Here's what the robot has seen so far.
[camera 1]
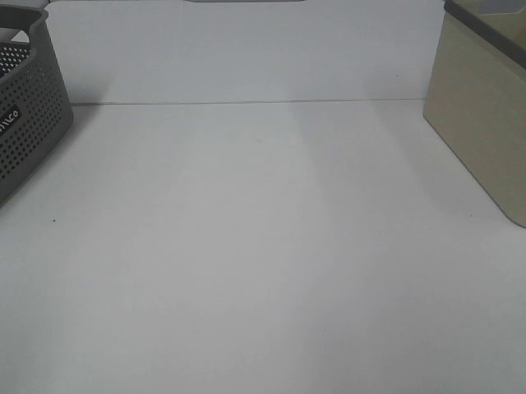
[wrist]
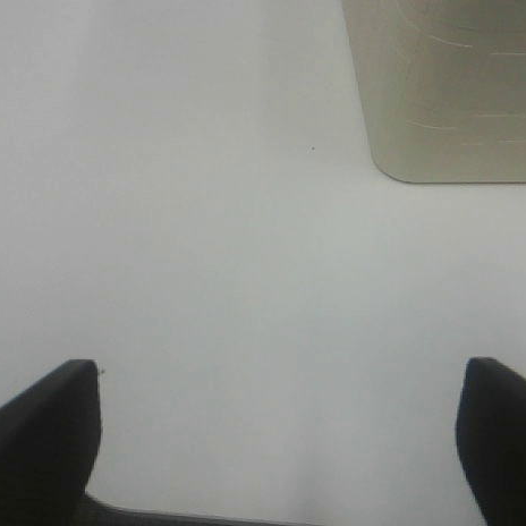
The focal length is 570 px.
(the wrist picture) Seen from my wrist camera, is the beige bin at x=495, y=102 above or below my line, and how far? In the eye-in-hand camera, the up/down gap between the gripper's aim and the beige bin at x=495, y=102 is 3.6 centimeters up.
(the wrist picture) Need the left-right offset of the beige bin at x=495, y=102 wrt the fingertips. Measured left/right from the fingertips, the beige bin at x=495, y=102 sits 12.8 centimeters to the right.
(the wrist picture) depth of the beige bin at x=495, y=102 The camera sees the beige bin at x=495, y=102 at a depth of 32.6 centimeters.
